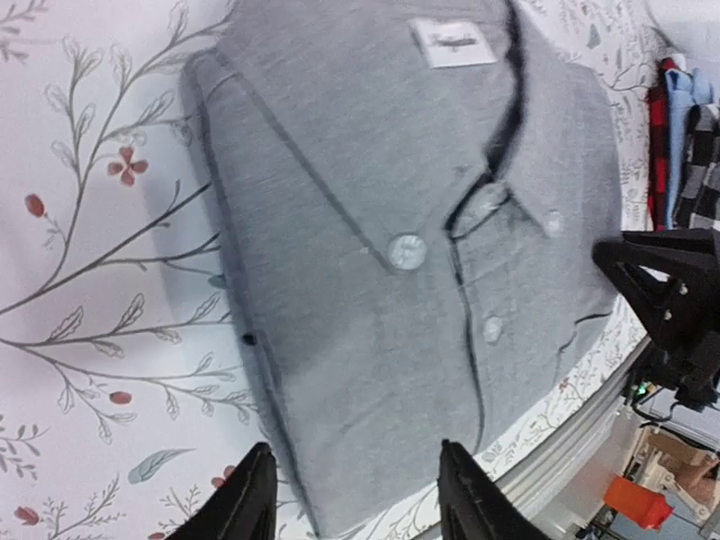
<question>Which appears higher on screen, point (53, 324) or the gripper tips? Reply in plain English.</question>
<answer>In the image, point (53, 324) appears higher than the gripper tips.</answer>
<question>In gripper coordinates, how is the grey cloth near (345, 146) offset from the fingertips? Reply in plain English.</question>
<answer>I'd say 0.4 cm to the left, 7.0 cm up and 5.9 cm forward.</answer>
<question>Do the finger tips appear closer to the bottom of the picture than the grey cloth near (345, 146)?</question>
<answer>Yes.</answer>
